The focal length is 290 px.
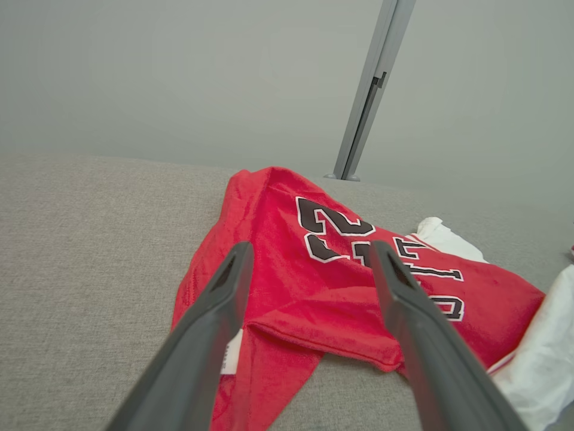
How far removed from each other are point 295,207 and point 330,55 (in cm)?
44.2

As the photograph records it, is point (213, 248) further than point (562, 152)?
No

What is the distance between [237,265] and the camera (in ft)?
0.31

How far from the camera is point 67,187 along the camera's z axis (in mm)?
340

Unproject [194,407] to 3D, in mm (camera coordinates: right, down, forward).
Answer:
(-18, 39, 62)

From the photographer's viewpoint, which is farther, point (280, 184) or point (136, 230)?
point (280, 184)

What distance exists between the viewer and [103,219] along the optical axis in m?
0.30

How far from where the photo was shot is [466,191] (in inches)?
33.69

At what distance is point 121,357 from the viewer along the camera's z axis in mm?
198

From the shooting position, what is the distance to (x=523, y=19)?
574mm

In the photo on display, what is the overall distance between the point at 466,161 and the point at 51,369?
925 mm

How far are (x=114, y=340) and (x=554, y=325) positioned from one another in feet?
1.00

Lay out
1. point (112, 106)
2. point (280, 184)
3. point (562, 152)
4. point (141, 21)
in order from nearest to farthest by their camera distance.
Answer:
1. point (280, 184)
2. point (141, 21)
3. point (112, 106)
4. point (562, 152)

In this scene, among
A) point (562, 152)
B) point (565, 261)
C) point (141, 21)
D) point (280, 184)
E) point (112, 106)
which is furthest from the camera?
point (562, 152)

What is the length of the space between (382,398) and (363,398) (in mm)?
14

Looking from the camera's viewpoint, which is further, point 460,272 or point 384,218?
point 384,218

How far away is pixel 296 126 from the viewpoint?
681mm

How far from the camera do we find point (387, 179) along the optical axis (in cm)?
81.3

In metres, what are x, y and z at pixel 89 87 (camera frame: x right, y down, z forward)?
(-0.374, -0.243, 0.585)

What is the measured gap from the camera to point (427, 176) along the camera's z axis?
81.7cm

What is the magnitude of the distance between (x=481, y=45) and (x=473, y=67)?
0.162 ft

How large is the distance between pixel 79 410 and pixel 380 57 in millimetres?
709

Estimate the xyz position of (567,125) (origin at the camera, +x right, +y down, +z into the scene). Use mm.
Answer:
(798, -257, 738)
